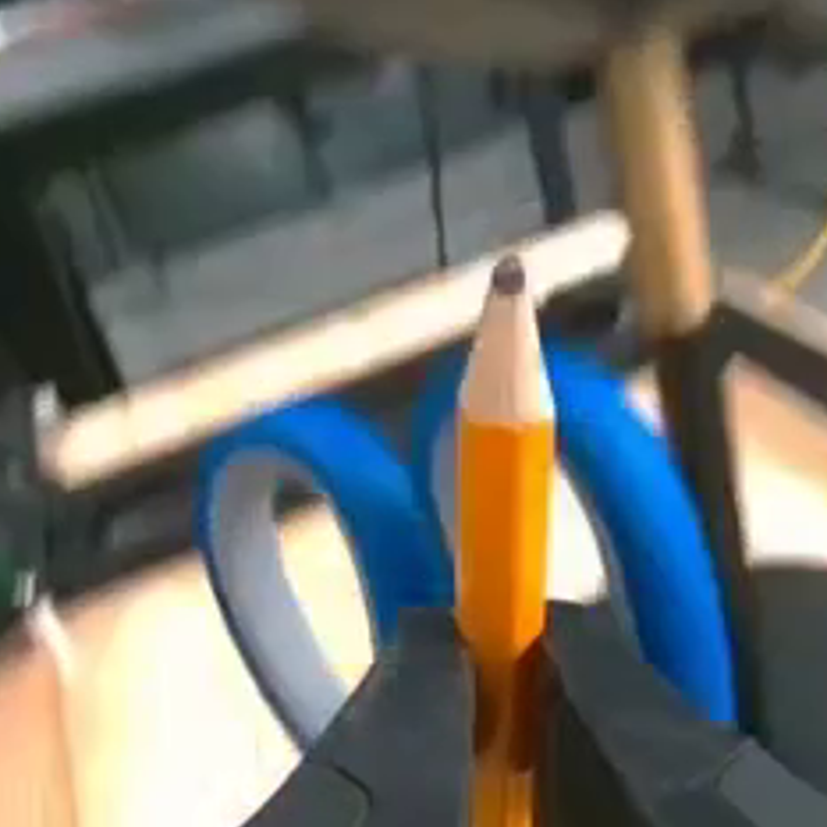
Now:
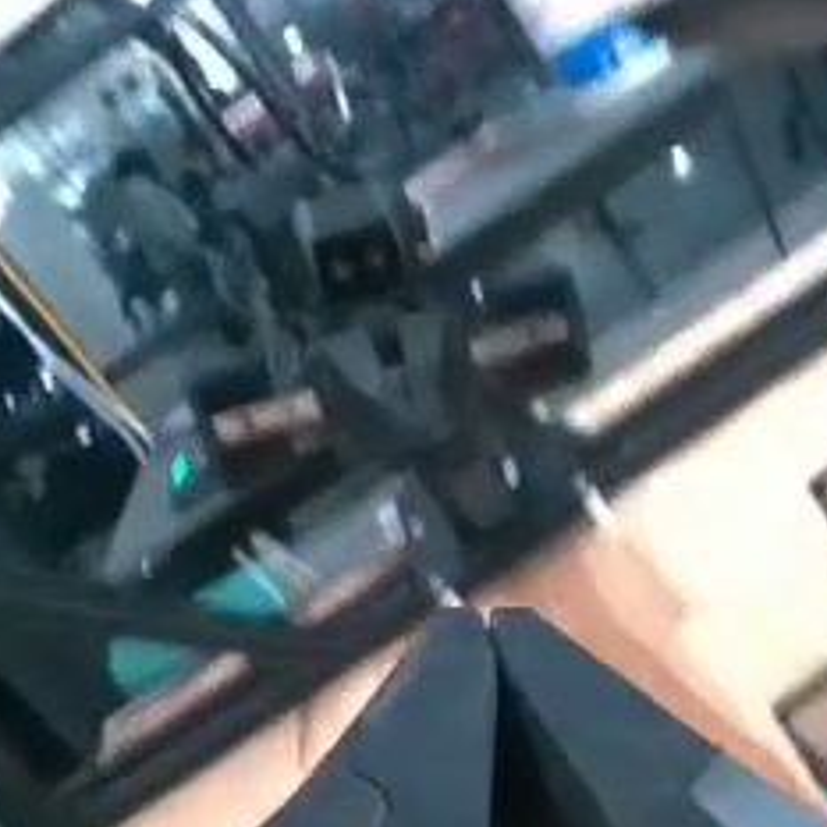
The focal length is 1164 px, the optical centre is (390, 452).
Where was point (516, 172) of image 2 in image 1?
[137, 49]
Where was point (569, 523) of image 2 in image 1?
out of view
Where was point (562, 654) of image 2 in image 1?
on the gripper
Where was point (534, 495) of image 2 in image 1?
out of view
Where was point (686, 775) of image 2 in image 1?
on the gripper
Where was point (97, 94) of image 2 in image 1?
out of view
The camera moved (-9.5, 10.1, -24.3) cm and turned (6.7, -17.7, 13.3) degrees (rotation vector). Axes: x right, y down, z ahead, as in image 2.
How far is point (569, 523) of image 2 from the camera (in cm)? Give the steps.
In image 1: out of view, so can't triangulate
Estimated depth ≈ 71.1 cm
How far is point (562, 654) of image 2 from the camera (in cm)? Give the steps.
In image 1: it moves with the camera, so can't triangulate
Estimated depth ≈ 9.4 cm
